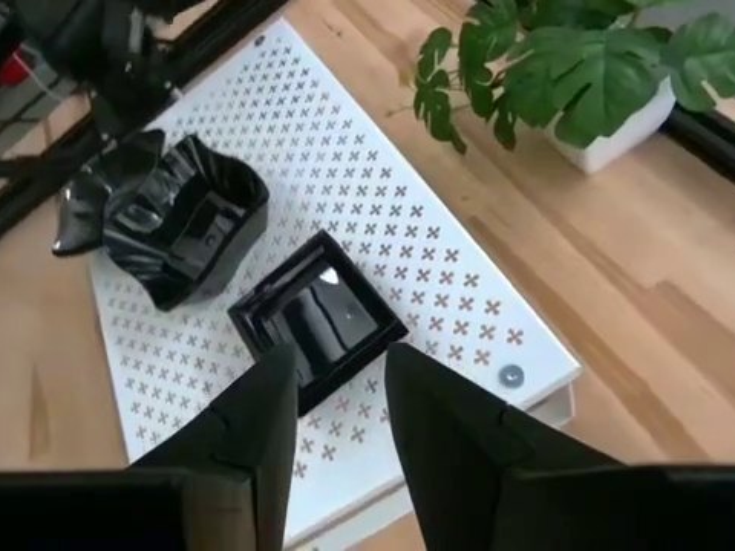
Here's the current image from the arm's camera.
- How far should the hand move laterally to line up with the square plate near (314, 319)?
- left 4 millimetres
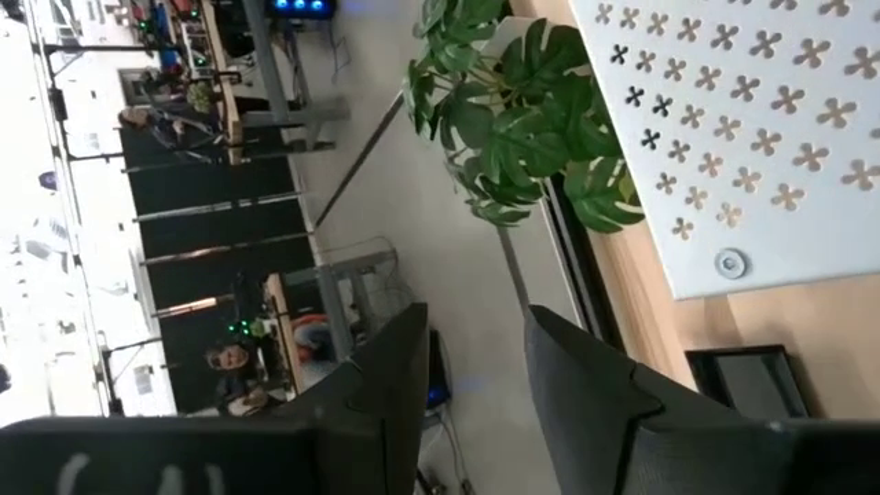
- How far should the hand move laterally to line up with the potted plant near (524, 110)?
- right 40 millimetres
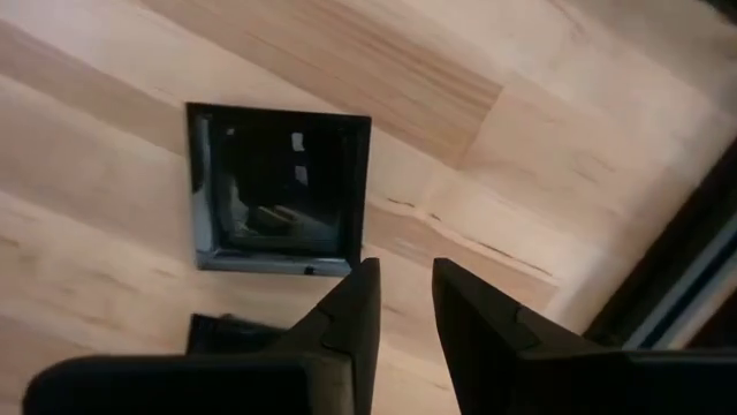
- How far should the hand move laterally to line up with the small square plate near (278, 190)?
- left 48 millimetres
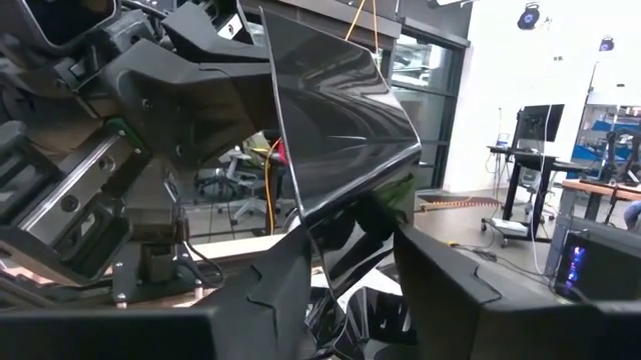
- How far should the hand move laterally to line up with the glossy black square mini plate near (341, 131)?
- left 6 millimetres
